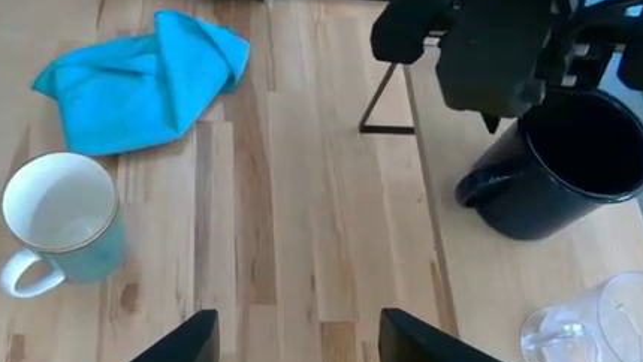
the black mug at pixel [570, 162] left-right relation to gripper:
right
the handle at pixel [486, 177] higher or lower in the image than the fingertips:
higher
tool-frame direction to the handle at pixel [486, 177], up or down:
down
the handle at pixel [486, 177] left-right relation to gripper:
right
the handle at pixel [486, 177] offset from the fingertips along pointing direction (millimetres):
270
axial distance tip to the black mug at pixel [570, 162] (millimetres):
296
